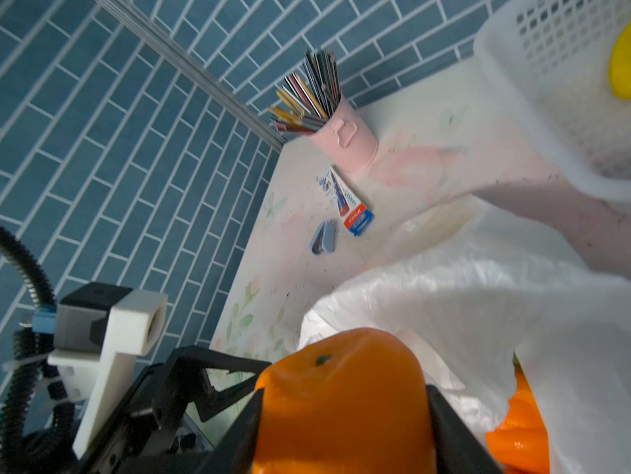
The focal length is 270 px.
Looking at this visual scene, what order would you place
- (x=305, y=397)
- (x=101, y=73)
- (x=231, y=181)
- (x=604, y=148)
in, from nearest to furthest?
(x=305, y=397) → (x=604, y=148) → (x=101, y=73) → (x=231, y=181)

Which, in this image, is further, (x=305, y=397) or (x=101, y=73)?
(x=101, y=73)

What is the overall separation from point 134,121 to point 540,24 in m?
0.76

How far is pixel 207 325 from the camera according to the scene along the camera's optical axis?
732mm

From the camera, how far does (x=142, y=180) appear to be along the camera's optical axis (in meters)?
0.65

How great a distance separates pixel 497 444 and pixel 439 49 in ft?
1.85

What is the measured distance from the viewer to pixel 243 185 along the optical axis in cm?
81.3

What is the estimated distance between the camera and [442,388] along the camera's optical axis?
17.2 cm

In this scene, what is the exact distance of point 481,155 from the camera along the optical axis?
35.4 cm

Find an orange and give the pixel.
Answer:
[338, 402]

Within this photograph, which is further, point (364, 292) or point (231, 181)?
point (231, 181)

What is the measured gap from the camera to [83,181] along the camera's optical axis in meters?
0.59

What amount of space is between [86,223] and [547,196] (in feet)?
2.57

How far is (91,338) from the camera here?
0.533 feet

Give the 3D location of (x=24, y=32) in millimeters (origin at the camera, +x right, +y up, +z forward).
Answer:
(-528, 348, 547)

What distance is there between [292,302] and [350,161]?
27.4 centimetres

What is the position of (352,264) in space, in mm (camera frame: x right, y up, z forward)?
(65, -44, 441)

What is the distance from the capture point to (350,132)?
464 millimetres
